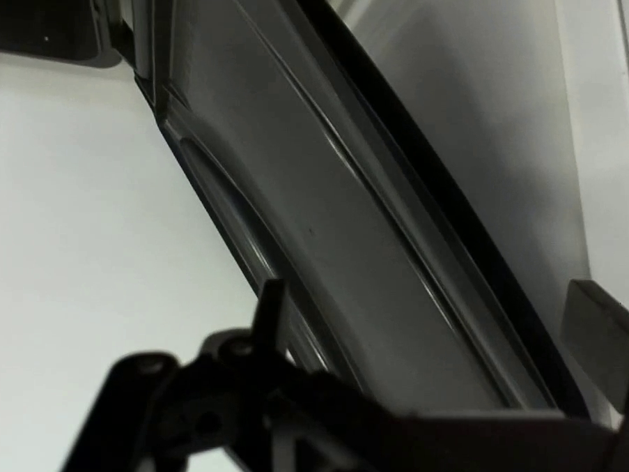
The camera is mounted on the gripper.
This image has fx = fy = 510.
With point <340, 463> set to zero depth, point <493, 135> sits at 41 cm.
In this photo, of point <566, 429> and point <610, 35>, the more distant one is point <610, 35>.
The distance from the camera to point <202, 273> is 82 cm.
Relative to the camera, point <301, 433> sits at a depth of 9 cm.
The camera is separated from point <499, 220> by 49 cm.
